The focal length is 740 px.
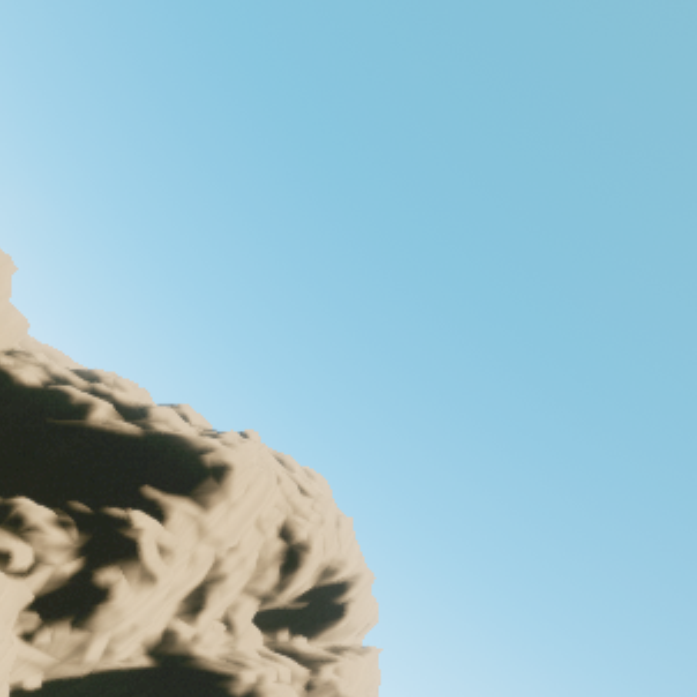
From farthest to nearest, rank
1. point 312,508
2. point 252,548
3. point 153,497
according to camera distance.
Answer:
point 312,508, point 252,548, point 153,497

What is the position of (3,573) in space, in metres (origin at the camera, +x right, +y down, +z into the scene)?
(-15.12, 9.73, 30.80)

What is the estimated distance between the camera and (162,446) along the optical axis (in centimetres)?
3798

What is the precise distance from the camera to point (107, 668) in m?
36.2

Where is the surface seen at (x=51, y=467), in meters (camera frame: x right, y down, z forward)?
(-14.93, 5.88, 35.43)

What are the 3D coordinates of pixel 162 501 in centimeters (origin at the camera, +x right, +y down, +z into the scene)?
(-958, 769, 3646)

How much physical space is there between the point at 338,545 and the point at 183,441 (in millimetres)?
12578

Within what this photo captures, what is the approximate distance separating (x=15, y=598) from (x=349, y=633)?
951 inches

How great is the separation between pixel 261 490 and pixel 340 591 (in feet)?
32.3

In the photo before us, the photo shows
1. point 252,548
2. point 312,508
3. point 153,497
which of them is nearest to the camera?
point 153,497

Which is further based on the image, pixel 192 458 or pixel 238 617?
pixel 238 617

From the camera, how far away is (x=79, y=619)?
33.6 metres

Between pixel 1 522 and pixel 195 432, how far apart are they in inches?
482

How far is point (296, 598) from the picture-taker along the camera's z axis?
44342mm

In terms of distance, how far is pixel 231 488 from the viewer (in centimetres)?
3862

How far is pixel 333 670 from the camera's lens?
141 ft

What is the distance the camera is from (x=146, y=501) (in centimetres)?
3629

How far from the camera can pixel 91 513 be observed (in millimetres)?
34108

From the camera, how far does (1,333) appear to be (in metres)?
39.4

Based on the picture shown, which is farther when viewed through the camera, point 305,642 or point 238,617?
point 305,642

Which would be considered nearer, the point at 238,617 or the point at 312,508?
the point at 238,617

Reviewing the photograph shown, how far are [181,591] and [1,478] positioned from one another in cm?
1080

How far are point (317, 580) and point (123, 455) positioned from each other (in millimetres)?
14852
